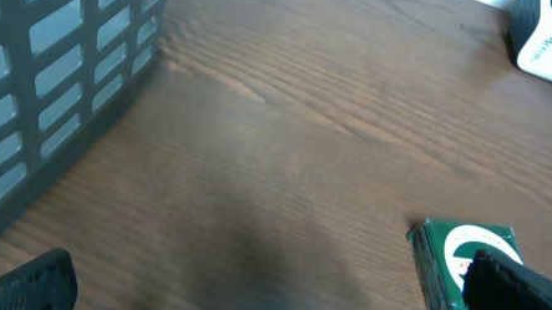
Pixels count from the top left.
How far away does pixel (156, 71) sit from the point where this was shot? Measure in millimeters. ~309 mm
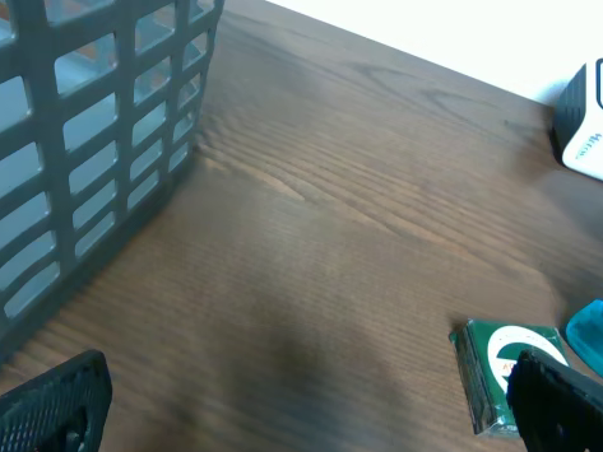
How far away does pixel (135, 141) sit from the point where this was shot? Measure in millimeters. ~198 mm
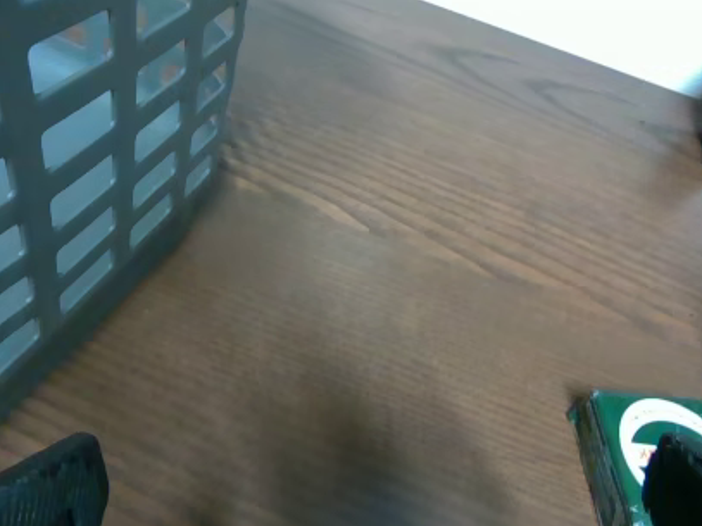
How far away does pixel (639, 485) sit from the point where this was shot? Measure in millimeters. ~220 mm
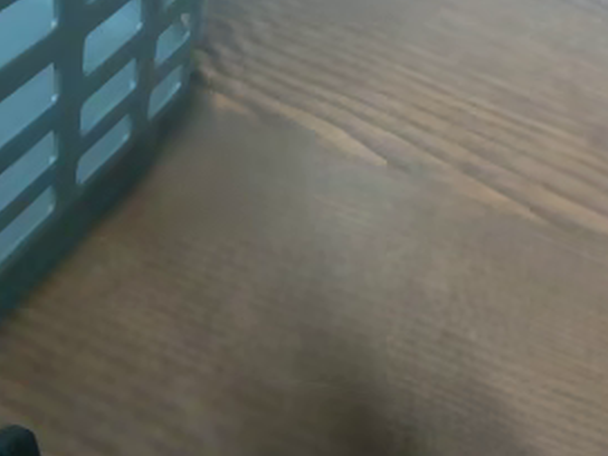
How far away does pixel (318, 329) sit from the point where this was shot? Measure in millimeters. ~262 mm
